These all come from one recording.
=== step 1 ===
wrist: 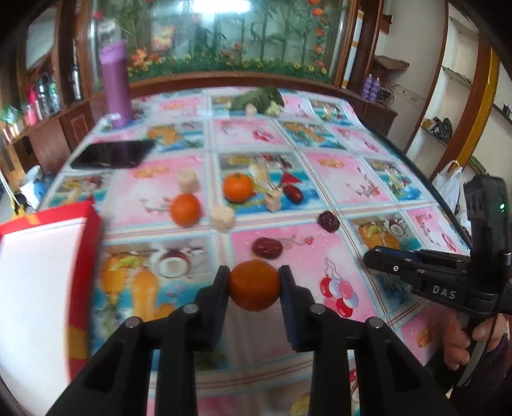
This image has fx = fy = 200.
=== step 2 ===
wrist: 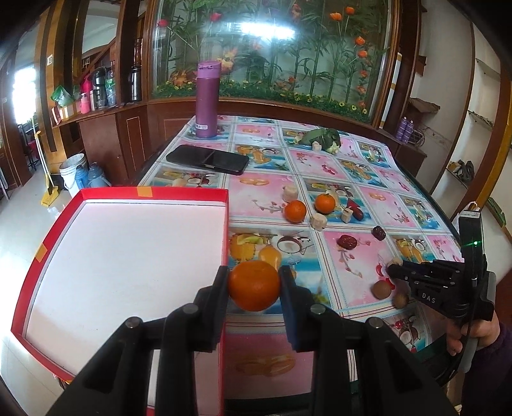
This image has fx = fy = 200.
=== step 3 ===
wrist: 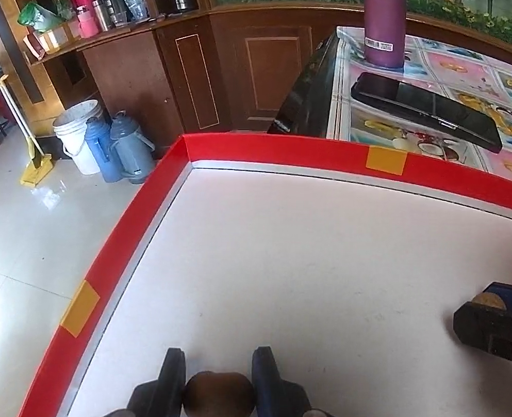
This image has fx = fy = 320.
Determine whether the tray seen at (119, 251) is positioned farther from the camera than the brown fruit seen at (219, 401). yep
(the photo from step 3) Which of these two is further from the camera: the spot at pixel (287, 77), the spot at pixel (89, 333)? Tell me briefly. The spot at pixel (287, 77), by depth.
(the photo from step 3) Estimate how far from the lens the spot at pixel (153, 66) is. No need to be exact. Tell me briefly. Maybe 126 cm.
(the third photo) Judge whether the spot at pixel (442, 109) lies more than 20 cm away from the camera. yep
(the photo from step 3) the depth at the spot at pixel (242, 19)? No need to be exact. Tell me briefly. Close to 117 cm.
